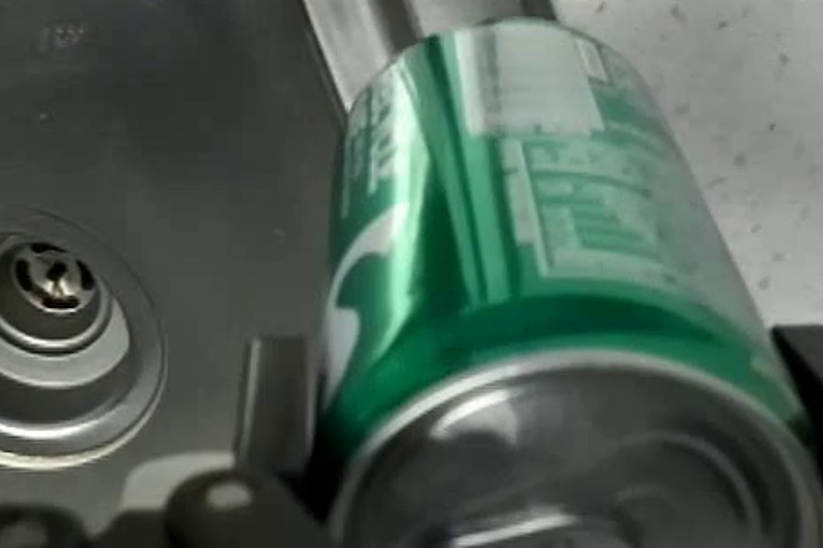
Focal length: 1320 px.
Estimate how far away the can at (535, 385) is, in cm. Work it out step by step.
Physical size ≈ 5.3 cm
Edge pixels: (315, 486), (745, 291)
Size in pixels = √((745 − 315)² + (486 − 291)²) = 472 px
Distance = focal length × physical size ÷ size in pixels = 1320 × 5.3 ÷ 472 = 14.8 cm
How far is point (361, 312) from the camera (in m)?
0.15
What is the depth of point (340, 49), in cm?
29.7
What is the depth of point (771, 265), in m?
0.31
